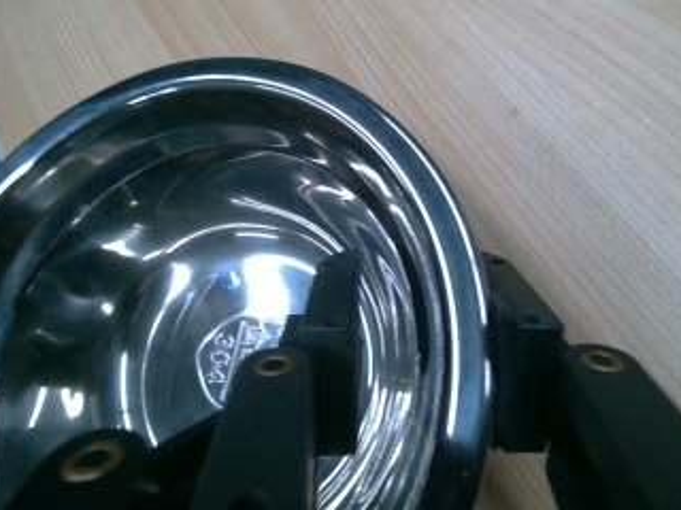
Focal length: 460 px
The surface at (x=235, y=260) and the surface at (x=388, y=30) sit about 10 cm from each other.
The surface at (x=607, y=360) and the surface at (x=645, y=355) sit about 5 cm from each other.
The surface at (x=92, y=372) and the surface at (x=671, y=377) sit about 14 cm from each other.
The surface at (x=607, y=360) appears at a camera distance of 7 cm.
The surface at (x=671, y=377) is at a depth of 10 cm.
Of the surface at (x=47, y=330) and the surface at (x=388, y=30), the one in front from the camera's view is the surface at (x=47, y=330).
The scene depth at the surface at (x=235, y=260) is 13 cm.
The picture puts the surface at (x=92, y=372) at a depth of 13 cm.
